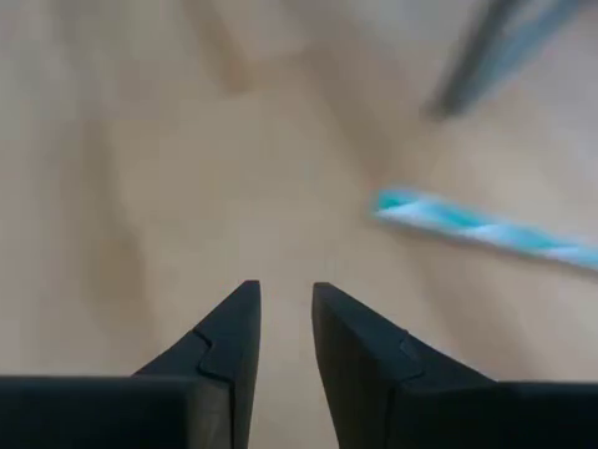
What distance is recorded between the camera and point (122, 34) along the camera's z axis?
0.755 ft

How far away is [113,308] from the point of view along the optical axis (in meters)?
0.154

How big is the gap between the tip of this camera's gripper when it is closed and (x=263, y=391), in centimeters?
5.8

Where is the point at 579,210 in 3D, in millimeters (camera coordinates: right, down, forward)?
(133, -7, 206)

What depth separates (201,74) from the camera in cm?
22.2

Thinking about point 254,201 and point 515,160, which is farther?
point 515,160

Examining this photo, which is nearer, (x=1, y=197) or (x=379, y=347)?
(x=379, y=347)

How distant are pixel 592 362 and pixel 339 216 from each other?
0.114 meters

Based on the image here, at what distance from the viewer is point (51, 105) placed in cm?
19.9

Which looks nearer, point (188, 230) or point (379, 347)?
point (379, 347)

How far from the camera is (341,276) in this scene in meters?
0.174

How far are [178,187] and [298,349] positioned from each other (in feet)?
0.298

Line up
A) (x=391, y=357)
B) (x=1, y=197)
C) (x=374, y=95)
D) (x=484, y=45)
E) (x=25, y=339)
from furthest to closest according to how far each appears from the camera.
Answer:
(x=374, y=95), (x=484, y=45), (x=1, y=197), (x=25, y=339), (x=391, y=357)

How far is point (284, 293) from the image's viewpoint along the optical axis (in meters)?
0.167

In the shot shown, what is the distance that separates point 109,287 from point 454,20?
0.261 metres

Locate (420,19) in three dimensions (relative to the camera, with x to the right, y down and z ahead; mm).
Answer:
(77, -131, 266)

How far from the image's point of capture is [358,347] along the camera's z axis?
73mm

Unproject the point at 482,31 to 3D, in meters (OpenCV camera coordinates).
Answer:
(0.089, -0.094, 0.207)

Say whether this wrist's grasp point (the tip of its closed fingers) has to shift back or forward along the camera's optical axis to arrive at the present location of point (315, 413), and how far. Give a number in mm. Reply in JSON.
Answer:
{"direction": "forward", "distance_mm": 37}

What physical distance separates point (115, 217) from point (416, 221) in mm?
136

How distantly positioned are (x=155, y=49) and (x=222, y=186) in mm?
104

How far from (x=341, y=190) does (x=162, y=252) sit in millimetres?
88

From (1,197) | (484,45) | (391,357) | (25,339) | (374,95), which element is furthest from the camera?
(374,95)

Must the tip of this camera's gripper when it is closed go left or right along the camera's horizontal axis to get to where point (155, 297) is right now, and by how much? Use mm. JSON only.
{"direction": "left", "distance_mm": 57}

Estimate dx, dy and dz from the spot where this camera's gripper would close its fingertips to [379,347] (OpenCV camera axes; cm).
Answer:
(1.5, 0.2, -4.0)

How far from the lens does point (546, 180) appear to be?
213mm

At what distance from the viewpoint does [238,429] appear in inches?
2.66
